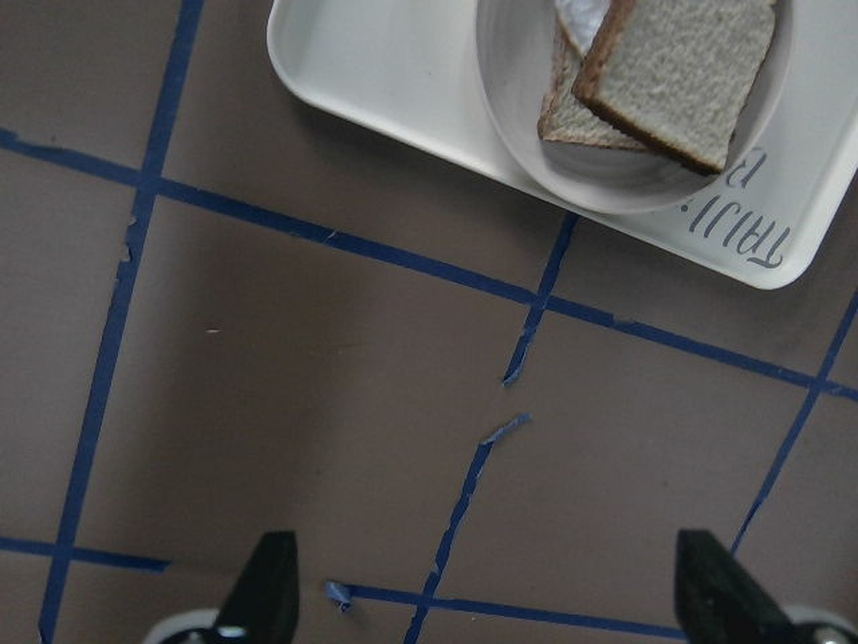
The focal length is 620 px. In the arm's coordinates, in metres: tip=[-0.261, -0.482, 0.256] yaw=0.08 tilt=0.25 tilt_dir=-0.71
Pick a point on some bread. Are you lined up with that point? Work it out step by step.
Bread: at (672, 66)
Spot straight below the gripper: (379, 301)
Offset right in the picture ≈ 0.152 m
Offset up in the picture ≈ 0.138 m
Picture right, in the arm's axes = (cos(yaw), sin(yaw)) = (cos(0.08), sin(0.08)) = (0.997, 0.080)
Picture up, in the arm's axes = (-sin(yaw), cos(yaw)) = (-0.080, 0.997)
Move = offset right × picture right + offset up × picture up = 0.152 × (0.997, 0.080) + 0.138 × (-0.080, 0.997) = (0.141, 0.150) m
New position = tip + move = (-0.261, -0.482) + (0.141, 0.150) = (-0.120, -0.332) m
Distance to move = √(0.141² + 0.150²) = 0.206 m
Lined up (within 0.02 m)? 0.206 ≥ 0.02, so no
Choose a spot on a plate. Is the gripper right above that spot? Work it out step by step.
Plate: at (609, 181)
Spot straight below the gripper: (379, 301)
Offset right in the picture ≈ 0.144 m
Offset up in the picture ≈ 0.076 m
Picture right, in the arm's axes = (cos(yaw), sin(yaw)) = (cos(0.08), sin(0.08)) = (0.997, 0.080)
Picture up, in the arm's axes = (-sin(yaw), cos(yaw)) = (-0.080, 0.997)
Move = offset right × picture right + offset up × picture up = 0.144 × (0.997, 0.080) + 0.076 × (-0.080, 0.997) = (0.137, 0.087) m
New position = tip + move = (-0.261, -0.482) + (0.137, 0.087) = (-0.124, -0.395) m
Distance to move = √(0.137² + 0.087²) = 0.162 m
Lined up (within 0.02 m)? 0.162 ≥ 0.02, so no
